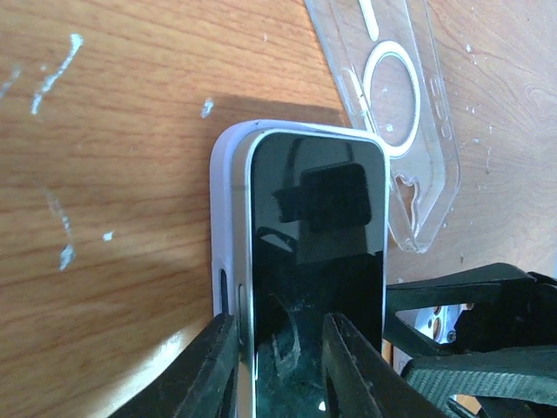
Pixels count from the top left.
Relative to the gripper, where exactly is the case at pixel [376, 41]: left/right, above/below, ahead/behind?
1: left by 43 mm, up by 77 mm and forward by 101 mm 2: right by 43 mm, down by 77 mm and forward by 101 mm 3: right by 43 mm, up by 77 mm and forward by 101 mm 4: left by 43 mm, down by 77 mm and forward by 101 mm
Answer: 3: right by 43 mm, up by 77 mm and forward by 101 mm
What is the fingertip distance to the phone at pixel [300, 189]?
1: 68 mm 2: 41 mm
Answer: 2: 41 mm
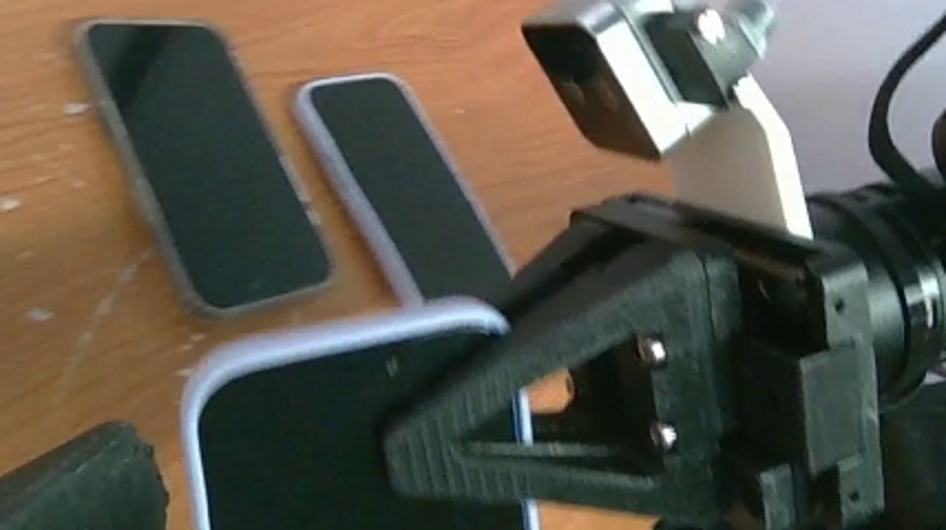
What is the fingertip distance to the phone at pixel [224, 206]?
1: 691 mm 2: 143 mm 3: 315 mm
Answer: 3: 315 mm
